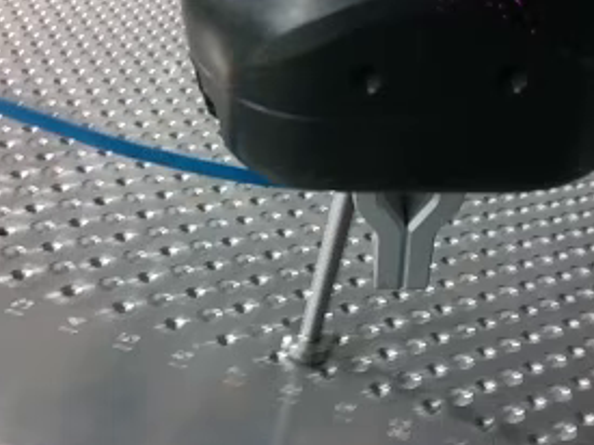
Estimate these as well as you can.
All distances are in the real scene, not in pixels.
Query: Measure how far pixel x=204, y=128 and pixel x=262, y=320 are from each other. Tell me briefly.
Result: It comes to 164 mm.
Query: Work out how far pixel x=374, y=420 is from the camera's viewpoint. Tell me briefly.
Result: Approximately 227 mm.
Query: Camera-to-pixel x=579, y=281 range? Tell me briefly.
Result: Its depth is about 329 mm.
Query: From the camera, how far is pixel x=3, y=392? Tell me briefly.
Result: About 210 mm.
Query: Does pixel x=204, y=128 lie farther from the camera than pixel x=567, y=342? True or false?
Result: True
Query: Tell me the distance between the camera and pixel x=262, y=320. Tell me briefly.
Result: Depth: 259 mm.
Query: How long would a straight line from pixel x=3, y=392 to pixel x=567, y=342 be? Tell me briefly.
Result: 222 mm
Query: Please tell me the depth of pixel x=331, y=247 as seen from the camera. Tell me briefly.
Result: Around 222 mm.
